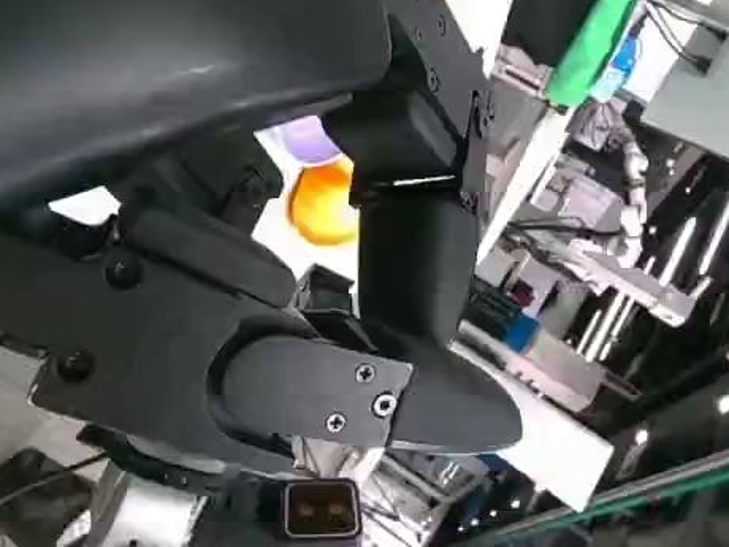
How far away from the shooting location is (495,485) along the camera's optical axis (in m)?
4.85

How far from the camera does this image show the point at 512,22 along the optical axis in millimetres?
903

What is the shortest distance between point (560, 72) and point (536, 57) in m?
0.05

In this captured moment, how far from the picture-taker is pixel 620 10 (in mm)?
827

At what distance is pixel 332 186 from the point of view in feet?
1.45

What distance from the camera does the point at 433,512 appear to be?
4.75 m

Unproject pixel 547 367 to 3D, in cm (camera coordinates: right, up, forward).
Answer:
(139.8, -71.5, 473.6)

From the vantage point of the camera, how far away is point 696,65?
1.22 meters

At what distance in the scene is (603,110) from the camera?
178.8cm

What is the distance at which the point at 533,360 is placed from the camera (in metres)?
4.77

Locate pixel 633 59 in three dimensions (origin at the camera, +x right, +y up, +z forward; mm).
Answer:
(539, 432, 1203)

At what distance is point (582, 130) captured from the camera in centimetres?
189.9

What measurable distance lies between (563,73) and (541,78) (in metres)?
0.04

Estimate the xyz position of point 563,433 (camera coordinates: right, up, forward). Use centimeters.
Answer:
(89.3, -72.1, 278.6)
